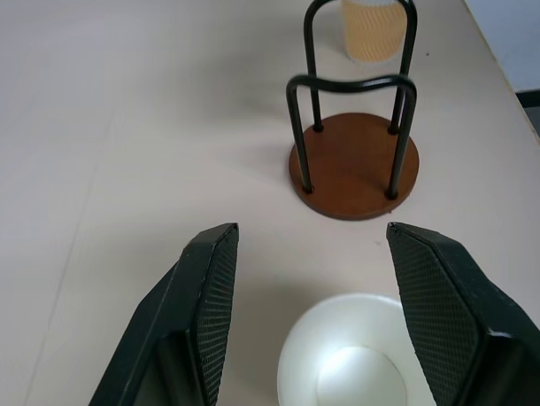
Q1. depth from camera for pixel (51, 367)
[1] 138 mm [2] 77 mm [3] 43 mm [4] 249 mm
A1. 4

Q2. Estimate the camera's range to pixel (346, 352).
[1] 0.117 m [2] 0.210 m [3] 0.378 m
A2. 2

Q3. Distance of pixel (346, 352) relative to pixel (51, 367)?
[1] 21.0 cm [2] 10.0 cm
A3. 1

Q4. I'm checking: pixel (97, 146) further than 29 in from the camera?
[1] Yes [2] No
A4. 2

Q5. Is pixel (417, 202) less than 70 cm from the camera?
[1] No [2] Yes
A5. 2

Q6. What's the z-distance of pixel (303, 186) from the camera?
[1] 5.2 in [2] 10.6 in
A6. 2

